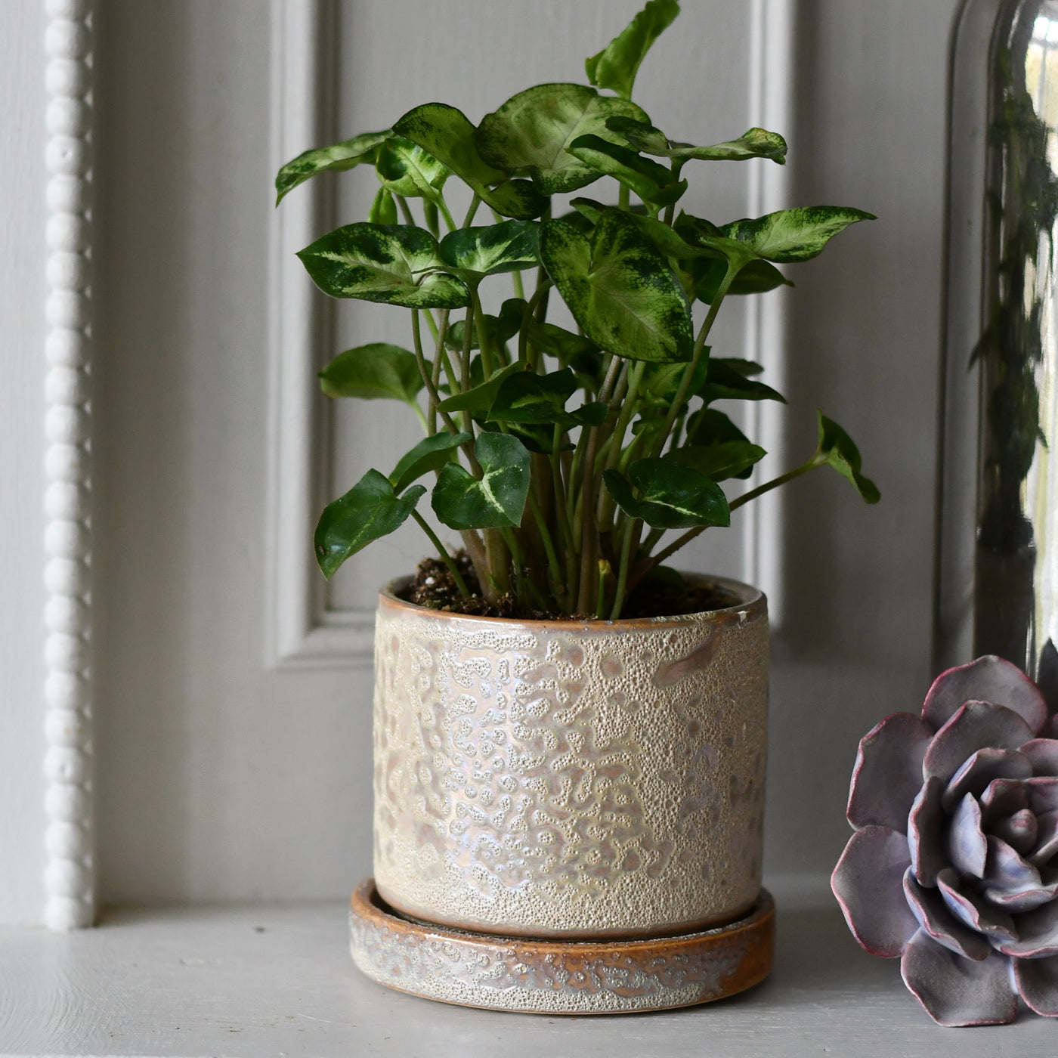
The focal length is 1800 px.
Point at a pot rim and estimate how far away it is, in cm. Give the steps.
Pixel: (737, 589)
Opposite edges: (378, 607), (766, 607)
Apparent size = 766 − 378 = 388 px
True size ≈ 13.4 cm
Distance = focal length × true size / apparent size = 1800 × 13.4 / 388 = 62.2 cm
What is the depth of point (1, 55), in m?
0.68
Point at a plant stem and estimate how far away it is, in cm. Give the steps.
Pixel: (733, 508)
Opposite edges: (636, 576), (818, 455)
Apparent size = √((818 − 636)² + (576 − 455)²) = 219 px
True size ≈ 7.7 cm
Distance = focal length × true size / apparent size = 1800 × 7.7 / 219 = 63.3 cm
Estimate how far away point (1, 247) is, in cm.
68.4
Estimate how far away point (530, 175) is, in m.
0.58
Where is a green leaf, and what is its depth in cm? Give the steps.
Pixel: (689, 150)
Opposite edges: (606, 127), (784, 153)
Apparent size = √((784 − 606)² + (153 − 127)²) = 180 px
True size ≈ 5.6 cm
Distance = focal length × true size / apparent size = 1800 × 5.6 / 180 = 56.0 cm
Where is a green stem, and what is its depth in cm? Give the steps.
Pixel: (693, 362)
Opposite edges: (655, 457), (731, 267)
Apparent size = √((731 − 655)² + (457 − 267)²) = 205 px
True size ≈ 6.7 cm
Distance = focal length × true size / apparent size = 1800 × 6.7 / 205 = 58.8 cm
